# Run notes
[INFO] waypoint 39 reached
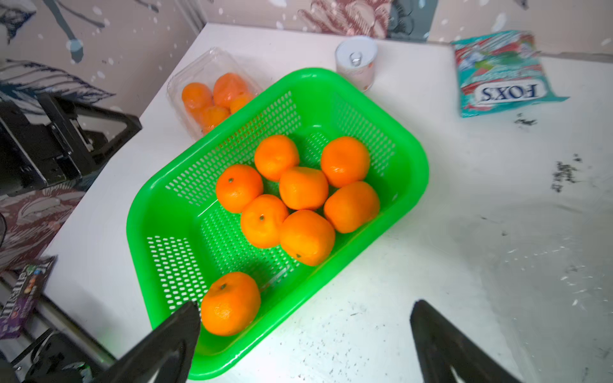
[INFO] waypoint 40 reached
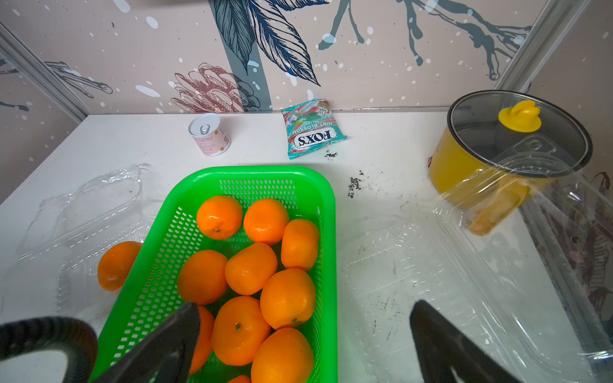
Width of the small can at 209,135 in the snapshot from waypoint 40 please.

The small can at 209,135 in the snapshot from waypoint 40 has a width of 66mm.

